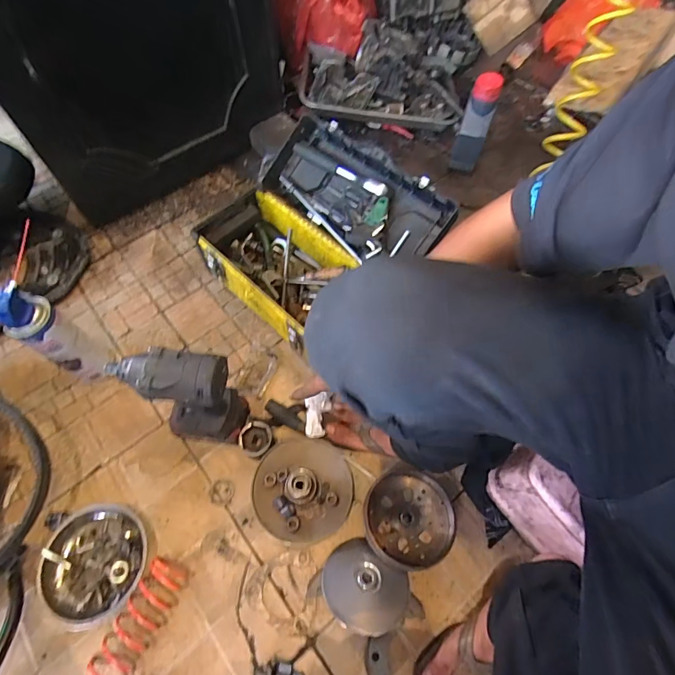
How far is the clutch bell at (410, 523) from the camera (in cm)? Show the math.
Edge pixels: (408, 465), (408, 571)
Physical size across the view ≈ 15.8 cm
Apparent size = 571 - 465 = 106 px
Focal length ≈ 410 px
Distance from the camera = focal length × physical size / apparent size = 410 × 15.8 / 106 = 61.1 cm
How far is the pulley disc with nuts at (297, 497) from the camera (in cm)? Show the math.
Edge pixels: (303, 437), (303, 544)
Physical size across the view ≈ 16.2 cm
Apparent size = 544 - 437 = 107 px
Distance from the camera = focal length × physical size / apparent size = 410 × 16.2 / 107 = 62.1 cm
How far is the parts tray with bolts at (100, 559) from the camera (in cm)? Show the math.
Edge pixels: (91, 505), (91, 626)
Physical size across the view ≈ 17.5 cm
Apparent size = 626 - 505 = 121 px
Distance from the camera = focal length × physical size / apparent size = 410 × 17.5 / 121 = 59.3 cm
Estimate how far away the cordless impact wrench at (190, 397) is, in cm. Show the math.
Edge pixels: (109, 374), (237, 391)
Physical size across the view ≈ 18.9 cm
Apparent size = √((237 - 109)² + (391 - 374)²) = 129 px
Distance from the camera = focal length × physical size / apparent size = 410 × 18.9 / 129 = 60.1 cm
